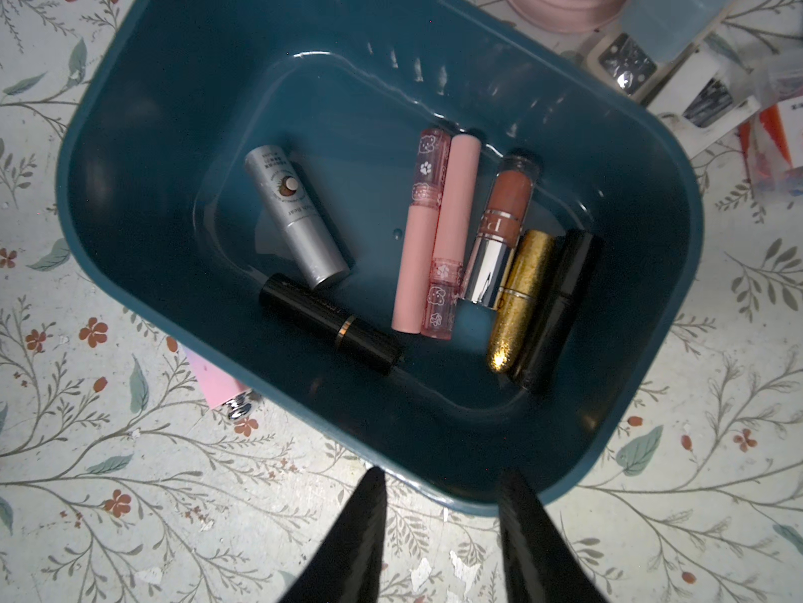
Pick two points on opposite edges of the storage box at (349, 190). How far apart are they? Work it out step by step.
Real span ≈ 24.6 cm
Endpoints: (109, 47), (648, 369)
Span in pixels = √((648 − 109)² + (369 − 47)²) = 628 px
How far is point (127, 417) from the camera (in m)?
0.202
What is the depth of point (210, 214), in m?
0.197
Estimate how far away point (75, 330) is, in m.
0.203
